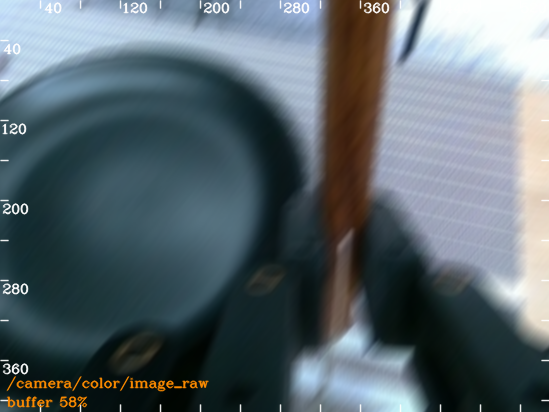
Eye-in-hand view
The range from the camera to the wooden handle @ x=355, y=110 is 7 cm.
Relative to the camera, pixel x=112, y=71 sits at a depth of 24 cm.
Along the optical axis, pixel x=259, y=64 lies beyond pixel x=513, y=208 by 6 cm.
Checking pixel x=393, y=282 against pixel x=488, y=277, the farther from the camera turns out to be pixel x=488, y=277.
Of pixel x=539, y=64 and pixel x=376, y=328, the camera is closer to pixel x=376, y=328.
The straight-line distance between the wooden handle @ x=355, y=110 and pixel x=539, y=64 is 121 cm.
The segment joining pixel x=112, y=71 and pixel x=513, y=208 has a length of 27 cm.
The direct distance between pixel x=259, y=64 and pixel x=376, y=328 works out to 24 cm.
